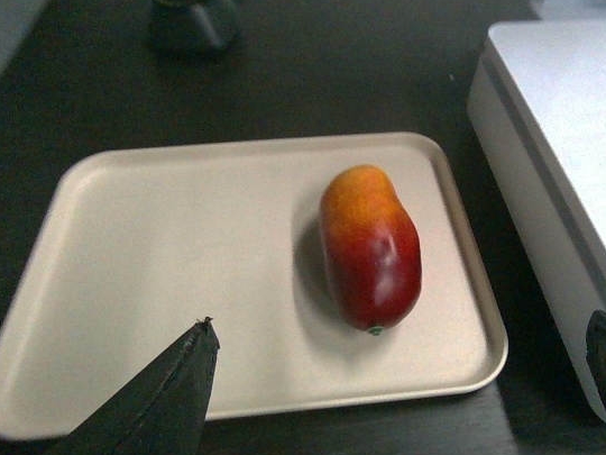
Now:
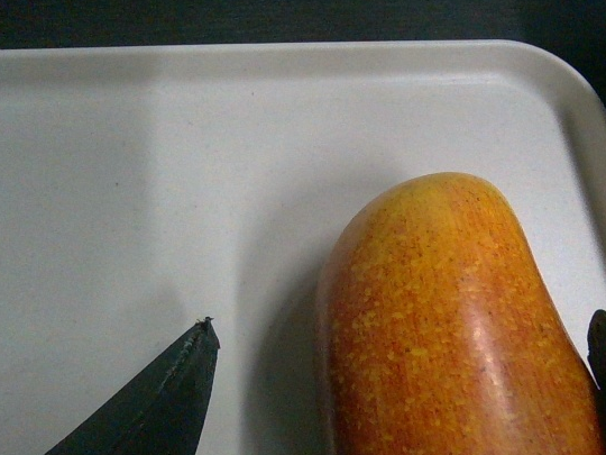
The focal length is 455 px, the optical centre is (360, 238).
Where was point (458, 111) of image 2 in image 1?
[385, 162]
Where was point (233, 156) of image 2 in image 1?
[289, 180]
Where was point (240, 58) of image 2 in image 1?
[292, 146]
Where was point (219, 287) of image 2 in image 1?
[283, 222]
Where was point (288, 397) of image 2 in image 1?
[310, 256]
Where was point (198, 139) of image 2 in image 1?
[275, 175]
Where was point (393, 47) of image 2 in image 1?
[355, 139]
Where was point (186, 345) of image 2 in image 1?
on the gripper
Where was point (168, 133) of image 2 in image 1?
[263, 173]
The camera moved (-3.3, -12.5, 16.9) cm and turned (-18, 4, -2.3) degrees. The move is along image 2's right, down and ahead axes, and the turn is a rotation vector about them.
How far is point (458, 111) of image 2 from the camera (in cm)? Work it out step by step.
In image 1: (385, 162)
Lens distortion: small
With the camera's turn undone = (385, 162) rotated by (18, -4, 2.3) degrees = (360, 2)
Disparity in y = 2 - 111 = -109 px
Pixels from centre = 2 - 238 = -236 px
Depth = (focal length × move down - pixels from centre × move ahead) / disparity = (455 × (-12.5) - (-236) × 16.9) / (-109) = (-5687.5 - (-3988.4)) / (-109) = -1699.1 / (-109) = 15.6 cm
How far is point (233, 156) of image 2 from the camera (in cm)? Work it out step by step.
In image 1: (289, 180)
Lens distortion: small
With the camera's turn undone = (289, 180) rotated by (18, -4, 2.3) degrees = (253, 17)
Disparity in y = 17 - 156 = -139 px
Pixels from centre = 17 - 238 = -221 px
Depth = (focal length × move down - pixels from centre × move ahead) / disparity = (455 × (-12.5) - (-221) × 16.9) / (-139) = (-5687.5 - (-3734.9)) / (-139) = -1952.6 / (-139) = 14.0 cm
